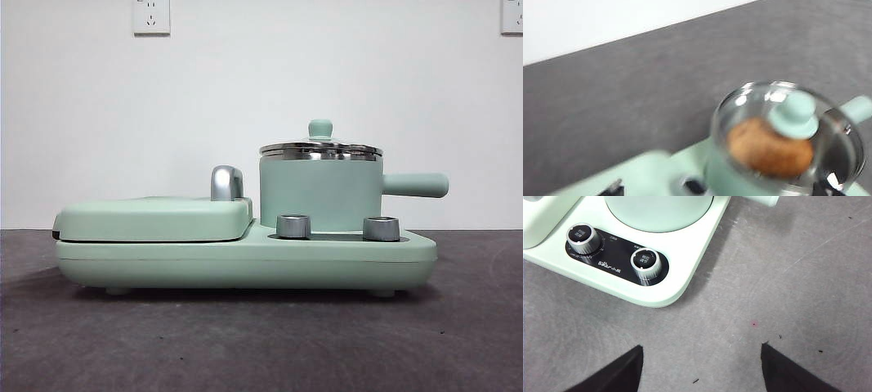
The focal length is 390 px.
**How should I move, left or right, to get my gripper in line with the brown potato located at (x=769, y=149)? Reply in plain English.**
Horizontally, the brown potato located at (x=769, y=149) is offset from the gripper to the right.

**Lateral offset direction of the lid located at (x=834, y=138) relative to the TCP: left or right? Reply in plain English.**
For alignment with the lid located at (x=834, y=138), the direction of travel is right.

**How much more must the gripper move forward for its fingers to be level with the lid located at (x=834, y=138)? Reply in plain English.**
Projected onto the approach axis, the distance from the fingertips to the lid located at (x=834, y=138) comes to 30.7 cm.

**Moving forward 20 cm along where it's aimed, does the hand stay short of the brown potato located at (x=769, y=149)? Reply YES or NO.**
YES

